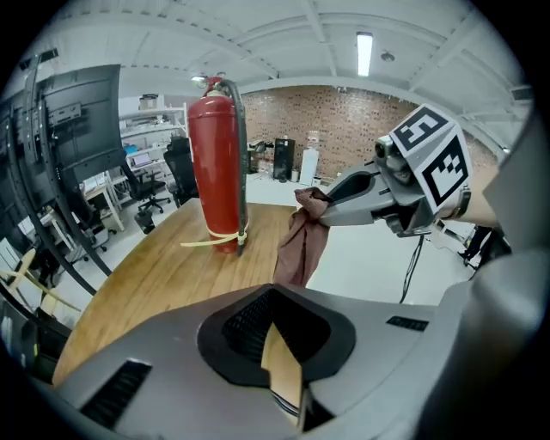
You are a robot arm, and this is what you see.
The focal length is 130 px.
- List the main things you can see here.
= A red fire extinguisher, a wooden table, a brown cloth, a gripper with black-and-white markers, office chairs, shelves, a large dark panel and a brick-patterned wall.
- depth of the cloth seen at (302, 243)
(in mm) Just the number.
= 168
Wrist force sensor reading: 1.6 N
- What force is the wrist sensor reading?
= 1.6 N
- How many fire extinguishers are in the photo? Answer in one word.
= One
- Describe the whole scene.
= A wide-angle view shows a wooden table in a bright indoor workspace, with a red fire extinguisher standing on it and a gripper holding a brown cloth near its edge. Behind it are office chairs, cluttered shelves, a large dark panel on a stand and a brick-patterned wall. The ceiling is white with a lit lamp.
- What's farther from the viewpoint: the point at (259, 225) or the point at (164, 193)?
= point at (164, 193)
